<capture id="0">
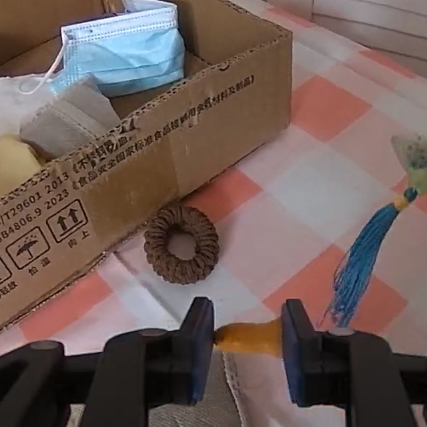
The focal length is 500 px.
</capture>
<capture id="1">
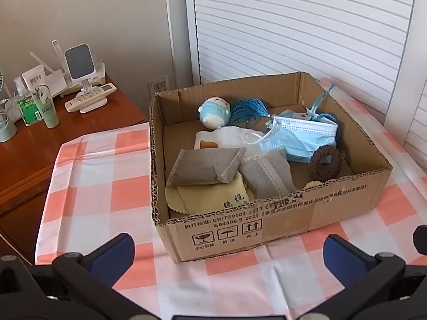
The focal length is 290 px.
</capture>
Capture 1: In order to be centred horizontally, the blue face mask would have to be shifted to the left.
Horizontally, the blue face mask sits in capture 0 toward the left.
